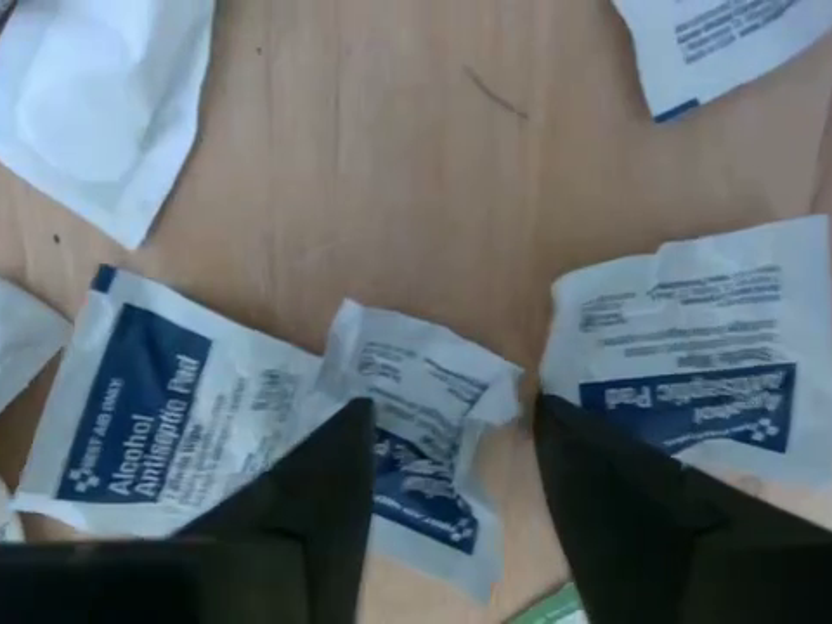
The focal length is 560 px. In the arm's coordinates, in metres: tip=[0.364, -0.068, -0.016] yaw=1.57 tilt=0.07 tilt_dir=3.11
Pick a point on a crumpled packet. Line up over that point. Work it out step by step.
Crumpled packet: at (415, 435)
Going straight down, the gripper lands at: (449, 415)
Gap right in the image ≈ -0.007 m
Gap up in the image ≈ 0.001 m
Image right, in the arm's axes = (cos(yaw), sin(yaw)) = (cos(1.57), sin(1.57)) = (0.001, 1.000)
Image up, in the arm's axes = (-sin(yaw), cos(yaw)) = (-1.000, 0.001)
Move = gap right × image right + gap up × image up = -0.007 × (0.001, 1.000) + 0.001 × (-1.000, 0.001) = (-0.001, -0.007) m
Target = tip + move = (0.364, -0.068) + (-0.001, -0.007) = (0.363, -0.075) m
Distance to move = √((-0.001)² + (-0.007)²) = 0.007 m
Lined up before the move (within 0.02 m)? 0.007 < 0.02, so yes
